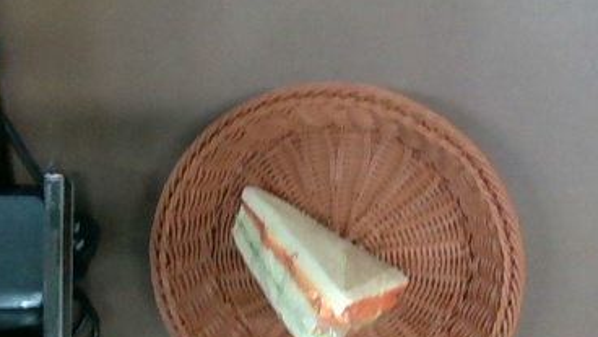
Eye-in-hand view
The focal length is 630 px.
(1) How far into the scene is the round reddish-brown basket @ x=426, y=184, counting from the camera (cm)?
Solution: 51.2cm
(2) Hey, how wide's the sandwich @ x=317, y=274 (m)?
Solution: 0.076m
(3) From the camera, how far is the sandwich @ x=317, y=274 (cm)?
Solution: 43.2cm
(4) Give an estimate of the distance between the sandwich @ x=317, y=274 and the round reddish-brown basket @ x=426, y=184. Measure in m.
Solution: 0.127m
